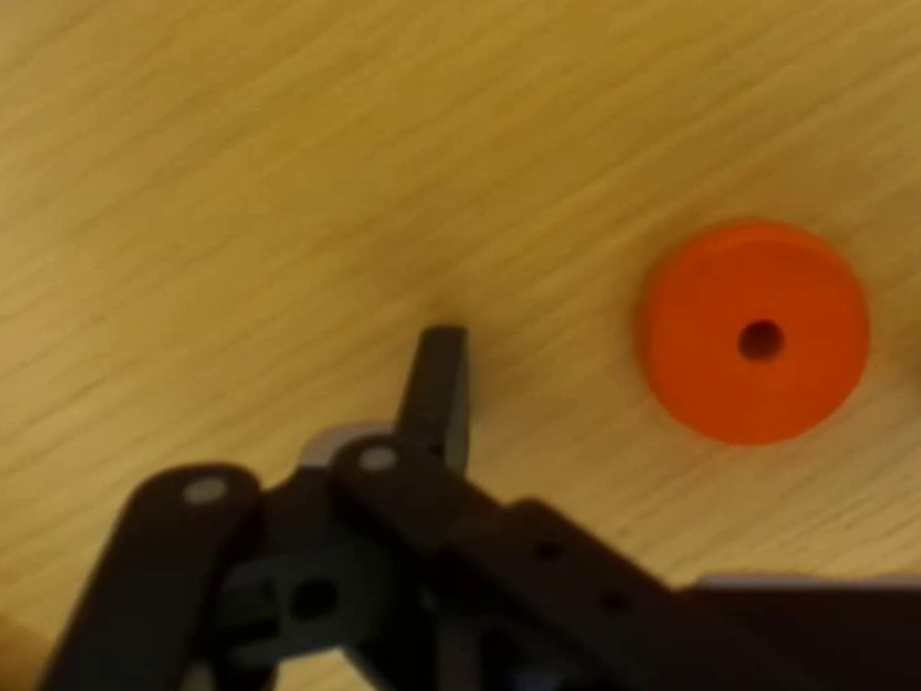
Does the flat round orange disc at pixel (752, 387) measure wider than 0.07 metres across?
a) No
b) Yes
a) No
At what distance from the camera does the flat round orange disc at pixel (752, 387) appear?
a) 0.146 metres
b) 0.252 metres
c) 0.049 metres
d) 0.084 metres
a) 0.146 metres
